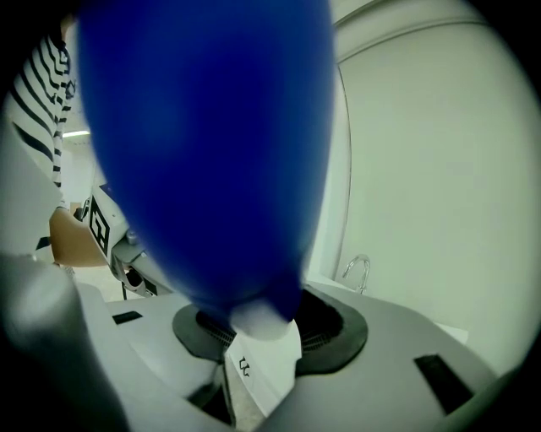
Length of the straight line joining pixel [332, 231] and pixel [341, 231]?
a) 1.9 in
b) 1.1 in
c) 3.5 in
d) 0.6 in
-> c
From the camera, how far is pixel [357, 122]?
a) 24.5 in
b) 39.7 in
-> a
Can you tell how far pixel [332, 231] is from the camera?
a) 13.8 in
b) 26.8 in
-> b
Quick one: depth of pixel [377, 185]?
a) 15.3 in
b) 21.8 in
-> b
